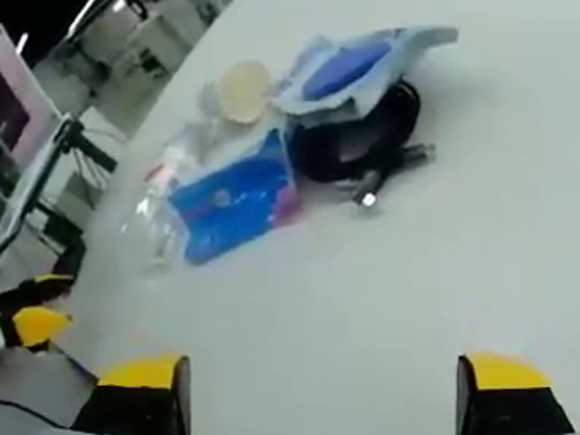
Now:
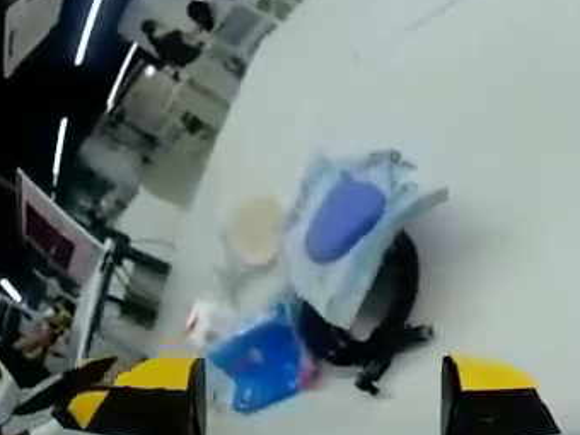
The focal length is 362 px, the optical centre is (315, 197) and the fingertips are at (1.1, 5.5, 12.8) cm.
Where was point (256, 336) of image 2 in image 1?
[229, 176]
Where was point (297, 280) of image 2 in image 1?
[291, 109]
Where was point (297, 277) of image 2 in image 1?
[291, 108]
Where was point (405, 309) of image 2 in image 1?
[403, 136]
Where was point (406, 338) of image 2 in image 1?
[404, 158]
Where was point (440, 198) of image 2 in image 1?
[450, 37]
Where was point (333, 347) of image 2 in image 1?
[325, 163]
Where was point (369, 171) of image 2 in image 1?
[373, 40]
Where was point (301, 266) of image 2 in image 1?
[294, 104]
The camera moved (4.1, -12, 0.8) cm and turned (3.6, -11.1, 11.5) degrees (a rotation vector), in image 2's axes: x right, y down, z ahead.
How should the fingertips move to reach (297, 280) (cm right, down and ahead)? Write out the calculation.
Same point in image 1: (291, 109)
Lens distortion: small
With the camera's turn undone = (291, 109) rotated by (-3.6, 11.1, -11.5) degrees = (346, 132)
Disparity in y = 132 - 280 = -148 px
Pixels from centre = 132 - 197 = -65 px
Depth = (focal length * move down - pixels from centre * move ahead) / disparity = (362 * (-12) - (-65) * 0.8) / (-148) = (-4344 - (-52)) / (-148) = -4292 / (-148) = 29.0 cm
Right of the camera: about -1.5 cm
Down from the camera: about 6.8 cm
From the fingertips = (right, down, depth) - fingertips = (-1.5, 6.8, 29.0) - (1.1, 5.5, 12.8) = (-2.6, 1.3, 16.2) cm
Between the fingers? no
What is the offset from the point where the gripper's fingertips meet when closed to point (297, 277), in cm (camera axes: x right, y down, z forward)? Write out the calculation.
Same point in image 1: (291, 108)
Lens distortion: small
With the camera's turn undone = (291, 108) rotated by (-3.6, 11.1, -11.5) degrees = (346, 131)
Disparity in y = 131 - 277 = -146 px
Pixels from centre = 131 - 197 = -66 px
Depth = (focal length * move down - pixels from centre * move ahead) / disparity = (362 * (-12) - (-66) * 0.8) / (-146) = (-4344 - (-52.8)) / (-146) = -4291.2 / (-146) = 29.4 cm
Right of the camera = (x - centre x) * depth / focal length = (297 - 315) * 29.4 / 362 = -1.5 cm
Down from the camera = (y - centre y) * depth / focal length = (277 - 197) * 29.4 / 362 = 6.5 cm
From the fingertips = (right, down, depth) - fingertips = (-1.5, 6.5, 29.4) - (1.1, 5.5, 12.8) = (-2.6, 1.0, 16.6) cm
Between the fingers? no
